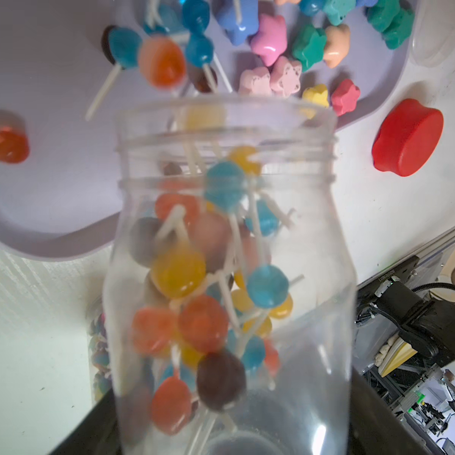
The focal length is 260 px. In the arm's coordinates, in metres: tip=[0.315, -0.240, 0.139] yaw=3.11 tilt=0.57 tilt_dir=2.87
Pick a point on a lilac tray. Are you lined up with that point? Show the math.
Lilac tray: pixel (16, 52)
Going straight down, the gripper lands at: (152, 215)
Error right in the image ≈ -0.040 m
Error up in the image ≈ 0.092 m
Image right, in the arm's axes = (cos(yaw), sin(yaw)) = (cos(3.11), sin(3.11)) = (-1.000, 0.032)
Image up, in the arm's axes = (-sin(yaw), cos(yaw)) = (-0.032, -1.000)
Move = error right × image right + error up × image up = -0.040 × (-1.000, 0.032) + 0.092 × (-0.032, -1.000) = (0.037, -0.093) m
Goal = tip + move = (0.315, -0.240) + (0.037, -0.093) = (0.352, -0.333) m
Distance to move = √(0.037² + (-0.093)²) = 0.100 m
Lined up (within 0.02 m)? 0.100 ≥ 0.02, so no
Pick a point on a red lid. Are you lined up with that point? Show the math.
Red lid: pixel (411, 130)
Going straight down, the gripper lands at: (152, 215)
Error right in the image ≈ 0.241 m
Error up in the image ≈ 0.029 m
Image right, in the arm's axes = (cos(yaw), sin(yaw)) = (cos(3.11), sin(3.11)) = (-1.000, 0.032)
Image up, in the arm's axes = (-sin(yaw), cos(yaw)) = (-0.032, -1.000)
Move = error right × image right + error up × image up = 0.241 × (-1.000, 0.032) + 0.029 × (-0.032, -1.000) = (-0.242, -0.021) m
Goal = tip + move = (0.315, -0.240) + (-0.242, -0.021) = (0.073, -0.261) m
Distance to move = √((-0.242)² + (-0.021)²) = 0.243 m
Lined up (within 0.02 m)? 0.243 ≥ 0.02, so no
